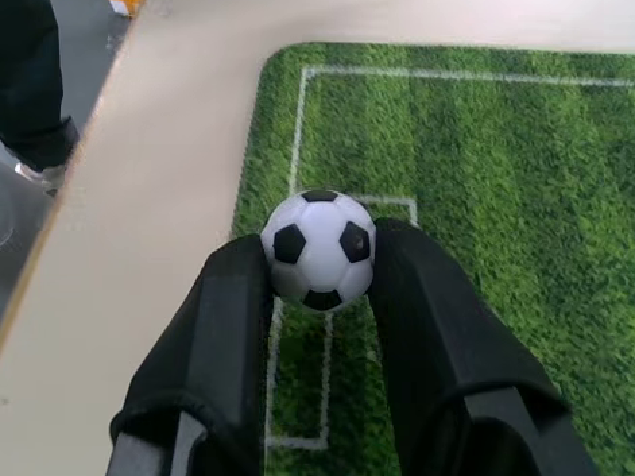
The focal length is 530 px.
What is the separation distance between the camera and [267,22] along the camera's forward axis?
0.174 m

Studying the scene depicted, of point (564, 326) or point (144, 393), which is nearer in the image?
point (144, 393)

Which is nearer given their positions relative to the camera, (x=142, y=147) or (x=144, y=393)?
(x=144, y=393)

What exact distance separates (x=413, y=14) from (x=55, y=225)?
5.09 inches

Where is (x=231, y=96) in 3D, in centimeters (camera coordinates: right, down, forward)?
(-2.5, -4.2, 15.4)

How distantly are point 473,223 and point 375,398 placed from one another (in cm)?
4.8

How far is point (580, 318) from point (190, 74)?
12.4 centimetres

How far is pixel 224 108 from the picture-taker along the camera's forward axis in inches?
5.94

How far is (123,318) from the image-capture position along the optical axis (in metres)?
0.115

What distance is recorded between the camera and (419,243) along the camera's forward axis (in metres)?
0.085

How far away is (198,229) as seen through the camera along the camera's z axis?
5.04 inches

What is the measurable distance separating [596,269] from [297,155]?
7.5 cm

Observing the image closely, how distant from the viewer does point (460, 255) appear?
0.121 metres

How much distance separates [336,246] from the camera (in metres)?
0.086

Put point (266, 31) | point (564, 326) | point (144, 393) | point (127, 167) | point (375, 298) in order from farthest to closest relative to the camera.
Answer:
point (266, 31)
point (127, 167)
point (564, 326)
point (375, 298)
point (144, 393)

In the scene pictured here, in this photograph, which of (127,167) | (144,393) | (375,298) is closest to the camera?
(144,393)

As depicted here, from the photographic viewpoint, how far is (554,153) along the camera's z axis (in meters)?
0.138

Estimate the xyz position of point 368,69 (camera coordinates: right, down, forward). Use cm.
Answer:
(1.5, -5.0, 15.7)

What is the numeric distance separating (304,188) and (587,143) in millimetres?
75

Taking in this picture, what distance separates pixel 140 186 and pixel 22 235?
0.203 metres

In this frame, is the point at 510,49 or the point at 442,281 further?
the point at 510,49

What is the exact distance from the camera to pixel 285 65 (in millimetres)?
158

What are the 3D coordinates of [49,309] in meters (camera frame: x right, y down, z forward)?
(-0.060, 0.016, 0.117)
